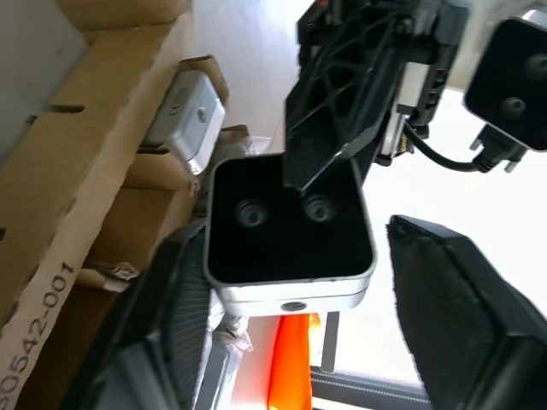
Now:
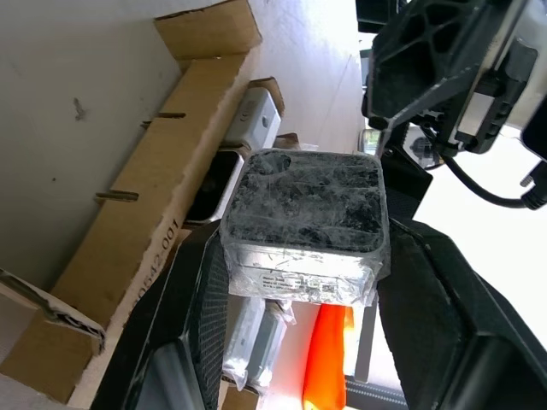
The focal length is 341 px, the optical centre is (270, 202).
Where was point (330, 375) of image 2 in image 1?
[296, 377]
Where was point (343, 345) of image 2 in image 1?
[308, 344]
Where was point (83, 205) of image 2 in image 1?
out of view
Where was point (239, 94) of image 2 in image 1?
[165, 79]
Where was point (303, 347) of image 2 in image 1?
[267, 351]
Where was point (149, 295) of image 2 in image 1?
on the gripper
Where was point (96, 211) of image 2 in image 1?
out of view
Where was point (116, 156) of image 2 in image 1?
out of view
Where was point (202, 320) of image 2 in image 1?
on the gripper
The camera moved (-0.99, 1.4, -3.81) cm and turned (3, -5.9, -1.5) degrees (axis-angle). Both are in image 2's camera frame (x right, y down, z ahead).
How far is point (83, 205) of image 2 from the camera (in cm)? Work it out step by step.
In image 1: out of view, so can't triangulate
Depth by eye ~ 13.6 cm
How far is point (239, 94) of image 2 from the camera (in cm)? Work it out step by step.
In image 1: (165, 79)
Lens distortion: small
With the camera's turn undone = (165, 79) rotated by (-3, 5.9, 1.5) degrees = (207, 99)
Shift in x = 207 - 239 = -32 px
Pixels from centre = 207 - 270 = -63 px
Depth = (focal length * move right - pixels from centre * move ahead) / shift = (341 * (-0.99) - (-63) * (-3.81)) / (-32) = (-337.59 - 240.03) / (-32) = -577.62 / (-32) = 18.1 cm
